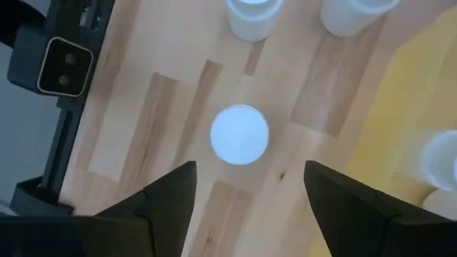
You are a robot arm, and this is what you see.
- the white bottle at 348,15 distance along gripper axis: 8.6 centimetres
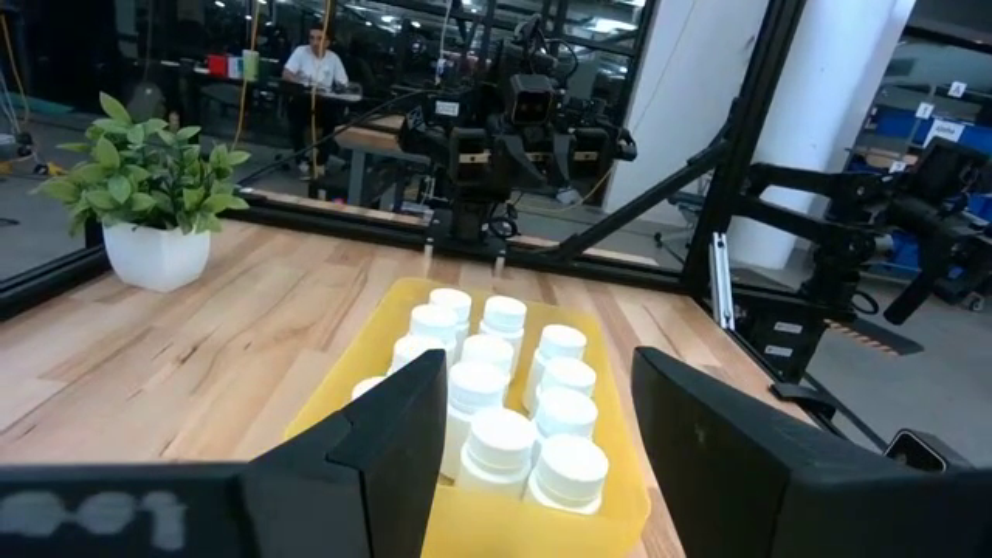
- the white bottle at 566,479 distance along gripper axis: 10.4 centimetres
